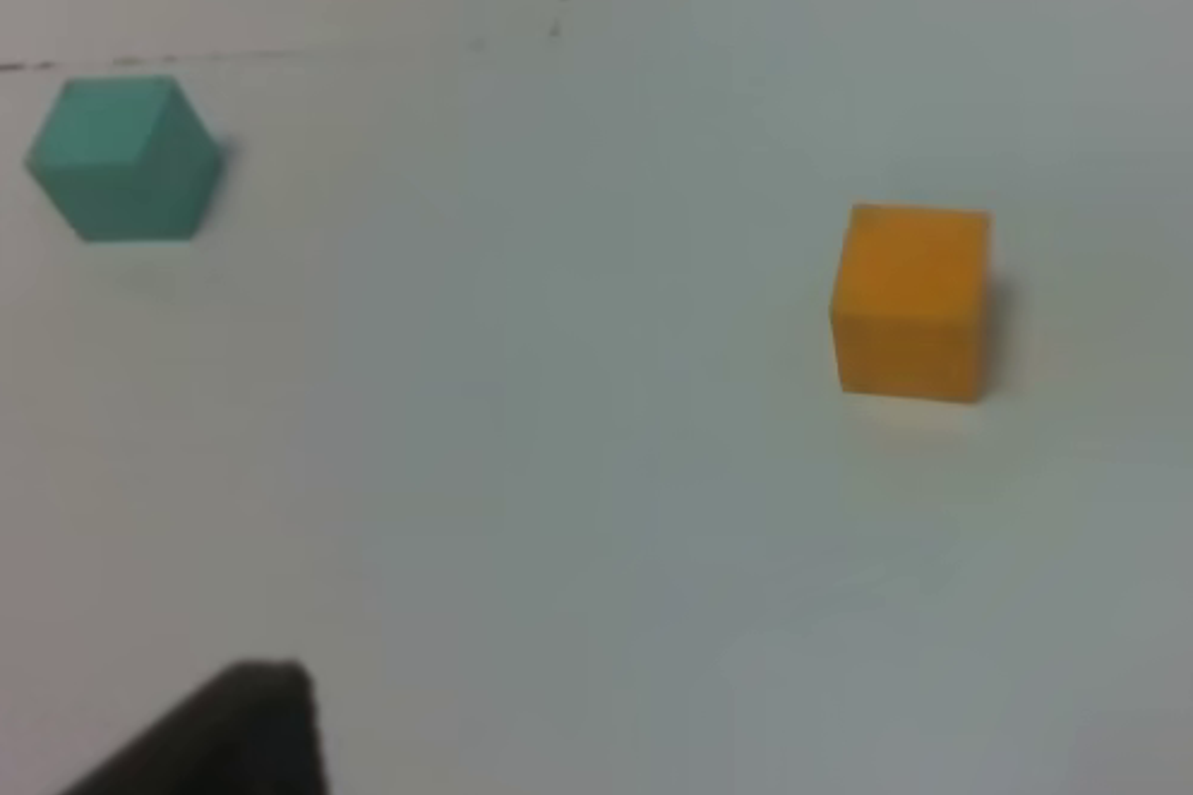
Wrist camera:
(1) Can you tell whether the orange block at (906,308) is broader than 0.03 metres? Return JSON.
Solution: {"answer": true}
